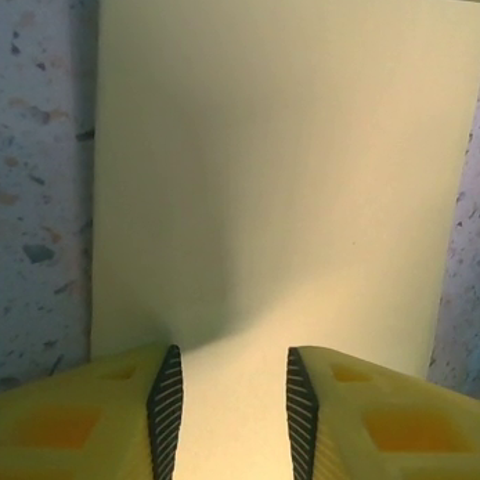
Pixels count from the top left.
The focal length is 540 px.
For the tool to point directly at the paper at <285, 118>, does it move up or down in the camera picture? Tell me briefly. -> Up, in the camera frame.
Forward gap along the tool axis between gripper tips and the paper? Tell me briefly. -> It's 18 millimeters.
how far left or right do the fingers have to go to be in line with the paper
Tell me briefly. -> Probably 9 millimeters right.
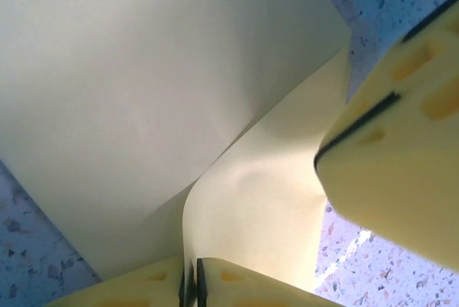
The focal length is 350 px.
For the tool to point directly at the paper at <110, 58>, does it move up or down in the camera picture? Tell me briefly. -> Up, in the camera frame.
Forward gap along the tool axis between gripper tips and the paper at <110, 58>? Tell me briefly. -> It's 14 millimeters.
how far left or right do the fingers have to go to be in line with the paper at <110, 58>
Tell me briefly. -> Probably 20 millimeters left.
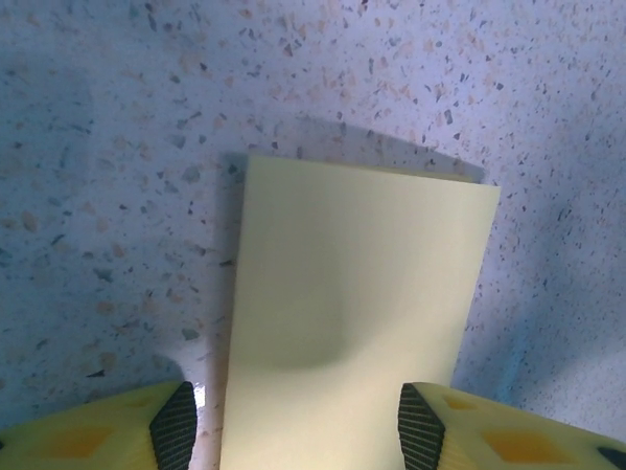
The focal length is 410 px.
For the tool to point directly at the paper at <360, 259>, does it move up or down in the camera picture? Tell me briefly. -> Up, in the camera frame.
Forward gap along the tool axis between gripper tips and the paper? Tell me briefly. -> It's 31 millimeters.
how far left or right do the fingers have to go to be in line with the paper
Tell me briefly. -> Probably 17 millimeters right.
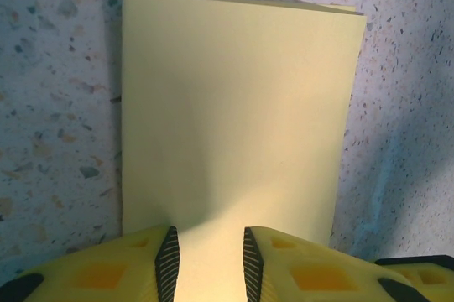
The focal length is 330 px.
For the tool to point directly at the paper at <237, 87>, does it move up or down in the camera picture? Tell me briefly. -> Up, in the camera frame.
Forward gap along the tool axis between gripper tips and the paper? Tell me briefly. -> It's 19 millimeters.
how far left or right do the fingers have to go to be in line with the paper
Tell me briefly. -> Probably 7 millimeters right.
